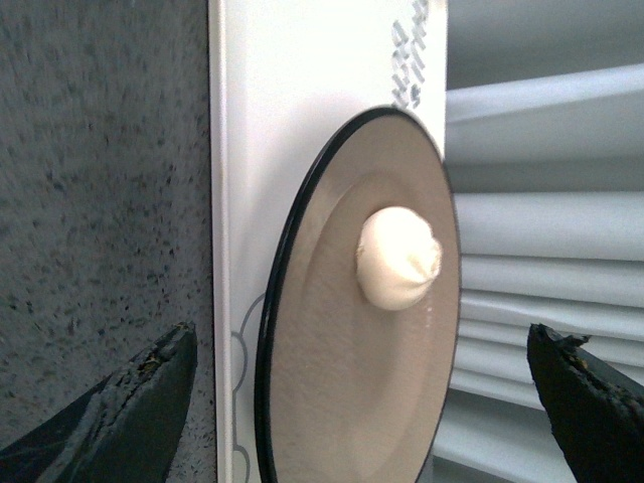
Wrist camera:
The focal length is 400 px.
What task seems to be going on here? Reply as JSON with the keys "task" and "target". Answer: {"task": "probably approaching the plate to pick up or place an item", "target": "pale bun-like item on the plate"}
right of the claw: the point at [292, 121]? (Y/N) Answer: N
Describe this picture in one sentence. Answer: Two dark gripper fingers frame a dark-rimmed brownish plate holding a pale, rounded, bun-like item, set on a white surface beside a dark speckled one.
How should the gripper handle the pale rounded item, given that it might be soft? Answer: Grip it gently around its sides.
